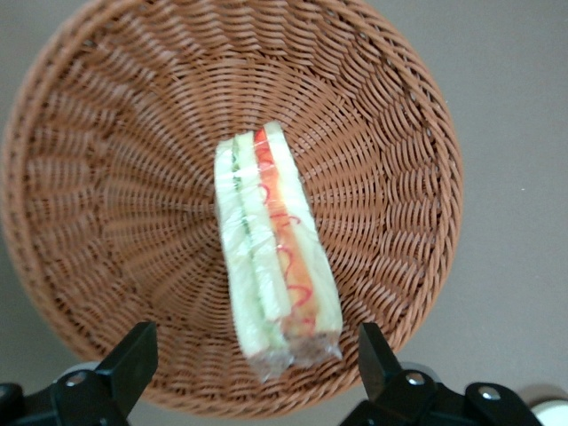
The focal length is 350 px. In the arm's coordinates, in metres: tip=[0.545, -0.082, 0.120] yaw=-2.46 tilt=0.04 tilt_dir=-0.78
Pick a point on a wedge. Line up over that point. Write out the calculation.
Wedge: pixel (271, 276)
Going straight down, the gripper lands at: (260, 327)
Gap right in the image ~ 0.006 m
Gap up in the image ~ 0.026 m
Image right, in the arm's axes = (cos(yaw), sin(yaw)) = (cos(-2.46), sin(-2.46)) = (-0.777, -0.630)
Image up, in the arm's axes = (-sin(yaw), cos(yaw)) = (0.630, -0.777)
Move = gap right * image right + gap up * image up = 0.006 * (-0.777, -0.630) + 0.026 * (0.630, -0.777) = (0.012, -0.024) m
Goal = tip + move = (0.545, -0.082) + (0.012, -0.024) = (0.557, -0.106) m
Length of the move = sqrt(0.012**2 + (-0.024)**2) = 0.027 m
Lined up to begin with (within 0.02 m)? 0.027 >= 0.02, so no
